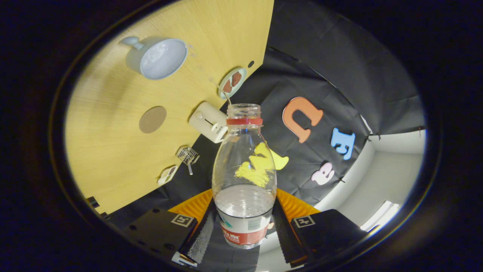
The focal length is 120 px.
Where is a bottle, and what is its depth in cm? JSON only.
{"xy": [243, 181], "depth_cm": 9.3}
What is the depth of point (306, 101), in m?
0.80
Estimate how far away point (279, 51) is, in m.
0.69
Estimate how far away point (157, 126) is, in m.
0.35
